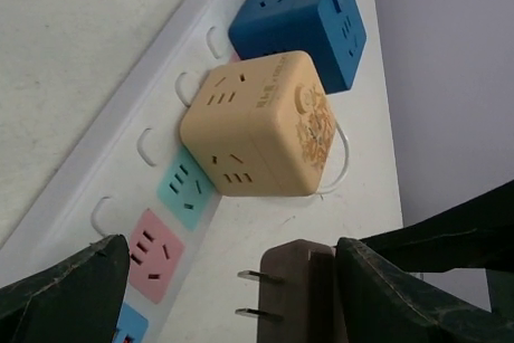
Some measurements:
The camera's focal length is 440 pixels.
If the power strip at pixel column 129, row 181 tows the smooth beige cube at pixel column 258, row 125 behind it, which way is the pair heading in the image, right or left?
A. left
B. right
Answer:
A
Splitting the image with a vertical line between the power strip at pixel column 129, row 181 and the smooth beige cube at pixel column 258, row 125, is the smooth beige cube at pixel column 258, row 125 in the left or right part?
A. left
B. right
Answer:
B
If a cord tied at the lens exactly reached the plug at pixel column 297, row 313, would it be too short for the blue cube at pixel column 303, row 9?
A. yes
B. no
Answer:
A
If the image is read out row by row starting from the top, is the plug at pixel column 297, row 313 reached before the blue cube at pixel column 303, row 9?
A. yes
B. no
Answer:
B
